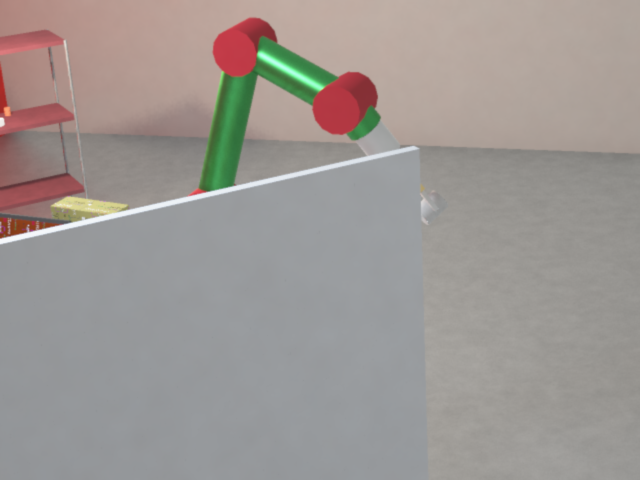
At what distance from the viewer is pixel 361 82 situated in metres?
2.538

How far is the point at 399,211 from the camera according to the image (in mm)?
2250

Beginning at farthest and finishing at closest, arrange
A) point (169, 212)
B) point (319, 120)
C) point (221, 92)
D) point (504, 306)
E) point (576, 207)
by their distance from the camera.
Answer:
point (576, 207) > point (504, 306) > point (221, 92) > point (319, 120) > point (169, 212)

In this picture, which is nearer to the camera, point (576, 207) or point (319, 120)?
point (319, 120)

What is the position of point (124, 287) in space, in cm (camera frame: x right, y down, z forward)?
(-32.5, 7.9, 204.2)

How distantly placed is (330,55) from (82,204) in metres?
3.452

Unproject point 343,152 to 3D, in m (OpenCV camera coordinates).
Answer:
(0.114, -0.426, 5.980)

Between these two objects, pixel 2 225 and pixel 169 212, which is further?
pixel 2 225

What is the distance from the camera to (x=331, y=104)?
250.3cm

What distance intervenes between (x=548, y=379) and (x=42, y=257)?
2.250 metres

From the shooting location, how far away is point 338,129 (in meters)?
2.519

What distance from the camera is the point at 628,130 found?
5693mm

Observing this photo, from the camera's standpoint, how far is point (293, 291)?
220.0 cm

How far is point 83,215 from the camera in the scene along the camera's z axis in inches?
103.32

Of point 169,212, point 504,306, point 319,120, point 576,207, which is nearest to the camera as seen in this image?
point 169,212

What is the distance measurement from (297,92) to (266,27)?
7.74 inches

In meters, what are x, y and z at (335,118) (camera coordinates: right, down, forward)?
(0.032, -0.249, 2.512)

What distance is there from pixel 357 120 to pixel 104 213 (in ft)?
1.879

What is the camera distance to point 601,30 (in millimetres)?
5550

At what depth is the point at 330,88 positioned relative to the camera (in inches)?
98.05

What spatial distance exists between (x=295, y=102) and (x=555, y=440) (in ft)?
9.793

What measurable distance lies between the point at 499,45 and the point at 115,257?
13.065 ft

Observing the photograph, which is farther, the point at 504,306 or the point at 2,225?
the point at 504,306
